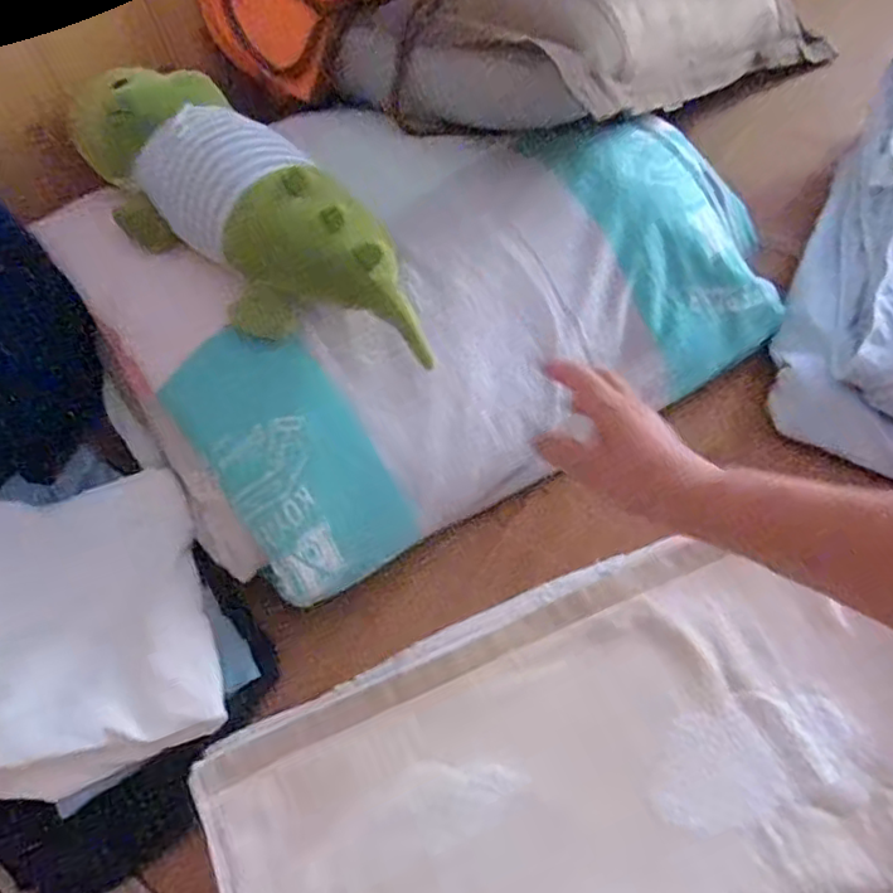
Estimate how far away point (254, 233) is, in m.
0.499
